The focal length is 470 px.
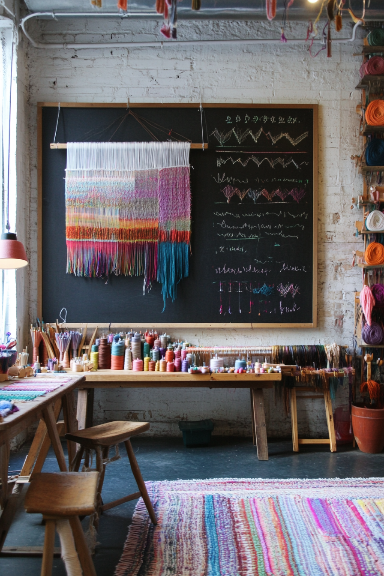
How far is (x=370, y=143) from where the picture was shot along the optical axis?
4.38 metres

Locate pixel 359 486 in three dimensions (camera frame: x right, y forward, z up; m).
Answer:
(1.21, 3.39, -1.43)

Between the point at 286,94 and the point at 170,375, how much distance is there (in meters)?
2.91

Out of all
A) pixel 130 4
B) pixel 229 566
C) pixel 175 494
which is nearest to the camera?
pixel 229 566

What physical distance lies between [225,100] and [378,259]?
2108 millimetres

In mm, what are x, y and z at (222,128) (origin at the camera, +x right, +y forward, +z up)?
(295, 4539, 1539)

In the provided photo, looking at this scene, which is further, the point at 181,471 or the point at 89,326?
the point at 89,326

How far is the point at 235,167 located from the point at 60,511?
11.5 feet

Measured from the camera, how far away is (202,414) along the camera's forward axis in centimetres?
459

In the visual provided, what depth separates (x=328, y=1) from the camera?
8.46ft

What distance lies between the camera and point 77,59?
456 centimetres

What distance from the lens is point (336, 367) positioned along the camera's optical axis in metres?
4.37

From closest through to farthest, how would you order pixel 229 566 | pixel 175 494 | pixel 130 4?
pixel 229 566 → pixel 175 494 → pixel 130 4

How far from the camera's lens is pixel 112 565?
2.46 metres

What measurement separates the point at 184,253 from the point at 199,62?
185 centimetres

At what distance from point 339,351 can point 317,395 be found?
1.51ft

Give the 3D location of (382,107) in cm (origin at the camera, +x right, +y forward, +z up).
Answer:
(175, 432, 166)

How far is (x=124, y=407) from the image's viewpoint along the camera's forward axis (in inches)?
181

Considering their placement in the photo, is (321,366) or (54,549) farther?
(321,366)

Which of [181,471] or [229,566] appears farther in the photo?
[181,471]

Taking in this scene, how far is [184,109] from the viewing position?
4.54 metres

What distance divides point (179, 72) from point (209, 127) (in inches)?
23.7

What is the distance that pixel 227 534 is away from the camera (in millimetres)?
2730
